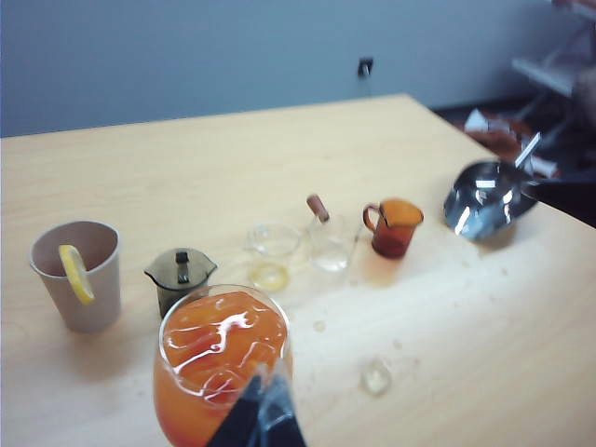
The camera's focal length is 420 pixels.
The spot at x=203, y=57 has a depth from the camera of 188.7 cm.
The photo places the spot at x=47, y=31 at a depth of 152.8 cm.
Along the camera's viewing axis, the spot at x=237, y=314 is 22.2 cm out.
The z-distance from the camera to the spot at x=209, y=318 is 21.8 cm.
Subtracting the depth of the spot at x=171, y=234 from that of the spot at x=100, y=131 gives 16.2 cm.
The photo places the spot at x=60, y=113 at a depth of 174.8 cm.
